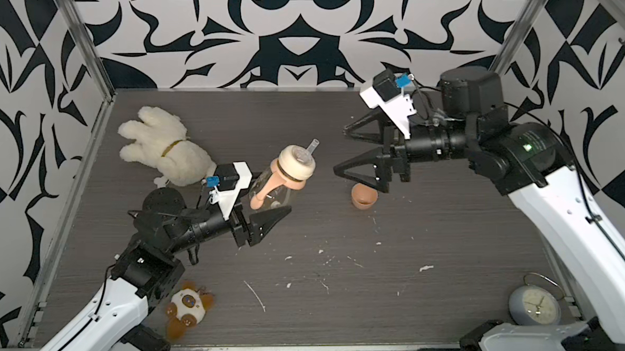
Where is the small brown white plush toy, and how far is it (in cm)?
(188, 307), 80.5 cm
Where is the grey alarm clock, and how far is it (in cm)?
(526, 301), 80.6 cm
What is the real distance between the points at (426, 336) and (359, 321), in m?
0.14
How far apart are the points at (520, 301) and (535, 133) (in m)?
0.52
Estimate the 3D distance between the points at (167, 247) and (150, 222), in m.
0.05
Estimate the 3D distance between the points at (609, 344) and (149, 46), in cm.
112.2
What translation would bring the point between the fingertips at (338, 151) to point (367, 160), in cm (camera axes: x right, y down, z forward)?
2.7, 0.9, -7.5
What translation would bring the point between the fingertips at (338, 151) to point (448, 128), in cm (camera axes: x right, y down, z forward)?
13.9, -3.4, -6.5
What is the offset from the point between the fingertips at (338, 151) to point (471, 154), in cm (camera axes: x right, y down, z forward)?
14.9, -0.1, -11.2
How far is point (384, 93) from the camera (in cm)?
52.7
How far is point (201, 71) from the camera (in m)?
1.22
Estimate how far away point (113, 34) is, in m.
1.12
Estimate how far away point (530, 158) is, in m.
0.45
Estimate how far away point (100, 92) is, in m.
1.24
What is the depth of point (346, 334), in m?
0.81
